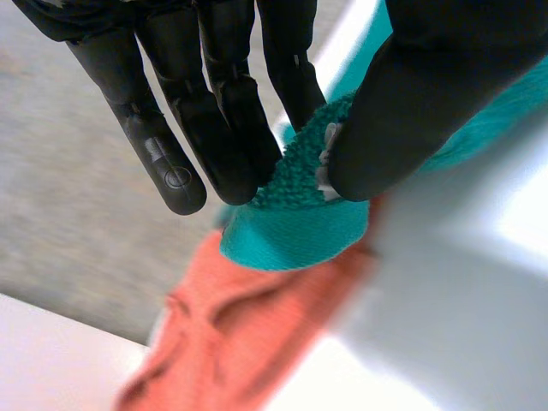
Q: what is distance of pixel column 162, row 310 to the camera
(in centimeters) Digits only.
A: 61.6
